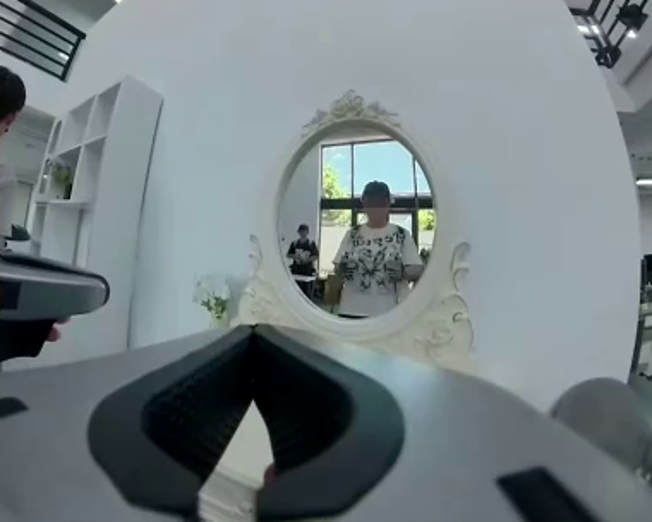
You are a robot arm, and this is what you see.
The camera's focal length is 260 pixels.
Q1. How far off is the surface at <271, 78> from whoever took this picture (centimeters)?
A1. 83.9cm

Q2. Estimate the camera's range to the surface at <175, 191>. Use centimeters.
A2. 96.8cm

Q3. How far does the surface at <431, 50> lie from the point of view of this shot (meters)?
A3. 0.692m

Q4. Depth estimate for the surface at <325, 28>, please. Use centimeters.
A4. 78.1cm

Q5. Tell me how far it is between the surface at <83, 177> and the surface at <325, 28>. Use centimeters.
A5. 136.8cm

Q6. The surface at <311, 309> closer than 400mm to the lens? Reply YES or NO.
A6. NO

